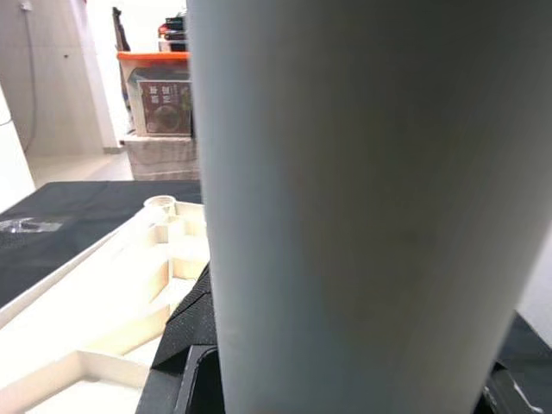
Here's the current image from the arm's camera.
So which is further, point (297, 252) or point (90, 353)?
point (90, 353)
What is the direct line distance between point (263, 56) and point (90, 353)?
approximately 34.3 cm
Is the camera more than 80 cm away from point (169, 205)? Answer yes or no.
no
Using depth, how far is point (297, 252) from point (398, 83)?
approximately 2.6 cm
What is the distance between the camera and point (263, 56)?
approximately 4.0 cm
